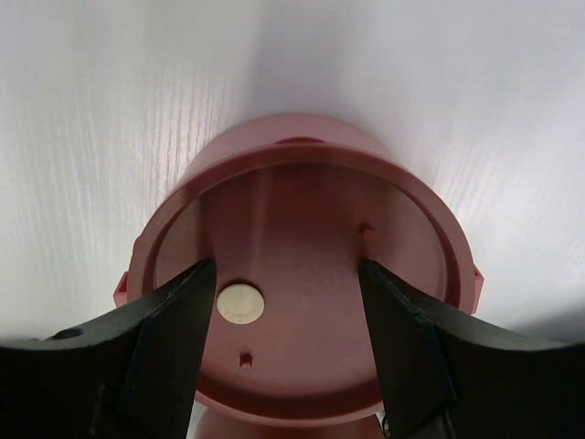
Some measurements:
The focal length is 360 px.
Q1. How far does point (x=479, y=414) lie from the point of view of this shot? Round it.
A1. Roughly 6 cm.

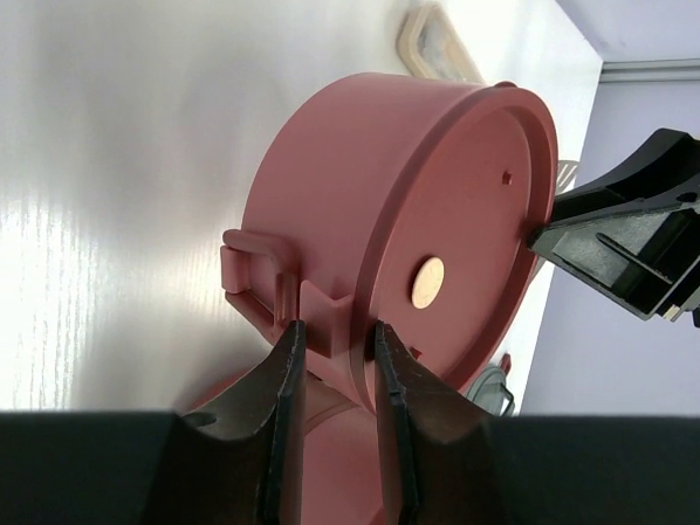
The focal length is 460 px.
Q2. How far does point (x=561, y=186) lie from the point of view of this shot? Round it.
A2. Roughly 69 cm.

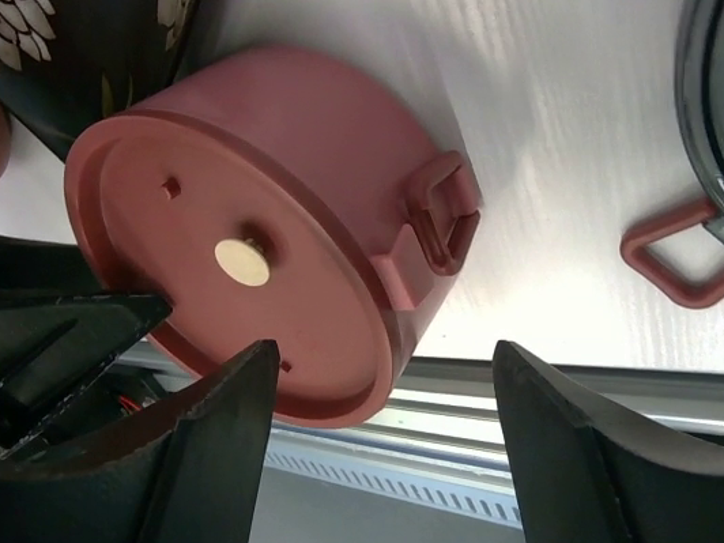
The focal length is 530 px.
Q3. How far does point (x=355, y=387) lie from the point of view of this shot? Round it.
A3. Roughly 21 cm.

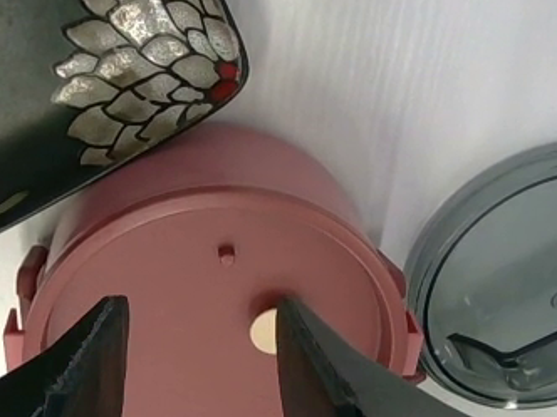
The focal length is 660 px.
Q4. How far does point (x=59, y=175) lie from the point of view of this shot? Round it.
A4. Roughly 25 cm.

